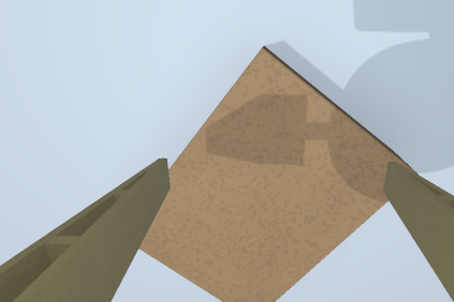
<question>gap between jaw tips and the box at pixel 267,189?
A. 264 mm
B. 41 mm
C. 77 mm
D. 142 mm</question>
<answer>B</answer>
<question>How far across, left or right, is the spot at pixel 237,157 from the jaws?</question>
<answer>20 mm left</answer>
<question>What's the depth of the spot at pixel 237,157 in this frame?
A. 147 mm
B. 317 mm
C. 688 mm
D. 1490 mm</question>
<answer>A</answer>
